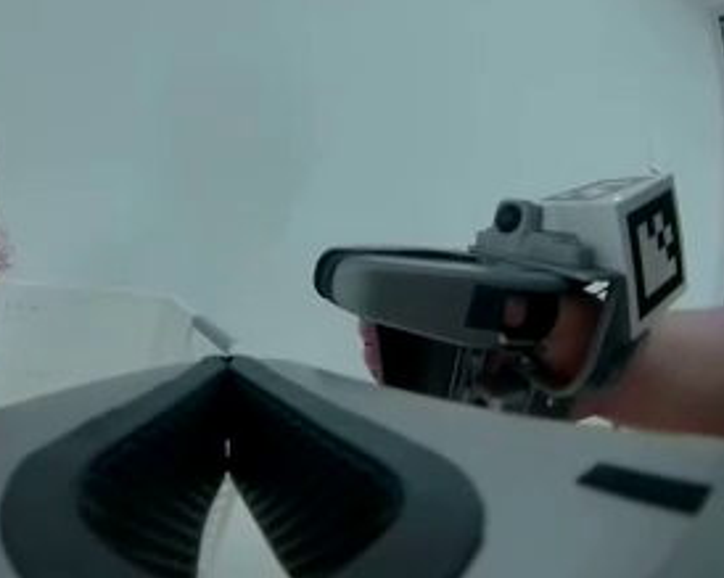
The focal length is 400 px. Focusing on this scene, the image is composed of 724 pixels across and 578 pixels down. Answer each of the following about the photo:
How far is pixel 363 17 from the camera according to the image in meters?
0.661

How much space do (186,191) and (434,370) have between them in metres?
0.494

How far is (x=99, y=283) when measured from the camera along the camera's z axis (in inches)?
21.35

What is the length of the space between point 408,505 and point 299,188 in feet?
2.149

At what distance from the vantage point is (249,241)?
652 millimetres

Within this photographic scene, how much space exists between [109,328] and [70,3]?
1.720ft

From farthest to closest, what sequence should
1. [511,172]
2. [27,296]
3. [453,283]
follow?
[511,172]
[27,296]
[453,283]

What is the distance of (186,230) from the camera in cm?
59.4

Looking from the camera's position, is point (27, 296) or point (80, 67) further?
point (80, 67)

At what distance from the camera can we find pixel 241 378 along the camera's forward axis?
10.6 cm

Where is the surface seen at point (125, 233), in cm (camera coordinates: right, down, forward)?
(-36.1, -7.1, 54.5)

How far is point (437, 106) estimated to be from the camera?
784 mm

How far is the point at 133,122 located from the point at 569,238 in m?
0.585

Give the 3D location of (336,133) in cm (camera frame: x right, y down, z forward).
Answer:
(-3.5, -27.4, 68.6)

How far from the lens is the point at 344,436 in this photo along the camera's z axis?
0.262ft

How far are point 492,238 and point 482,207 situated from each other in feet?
2.226

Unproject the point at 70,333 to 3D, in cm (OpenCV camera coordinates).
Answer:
(-31.6, 7.1, 38.1)

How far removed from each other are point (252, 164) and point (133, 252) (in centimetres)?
24.5

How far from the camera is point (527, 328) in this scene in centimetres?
21.5

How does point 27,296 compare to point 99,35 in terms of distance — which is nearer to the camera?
point 27,296

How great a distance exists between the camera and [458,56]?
0.790 meters

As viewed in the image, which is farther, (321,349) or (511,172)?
(511,172)

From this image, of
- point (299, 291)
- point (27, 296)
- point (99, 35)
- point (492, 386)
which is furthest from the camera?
point (299, 291)
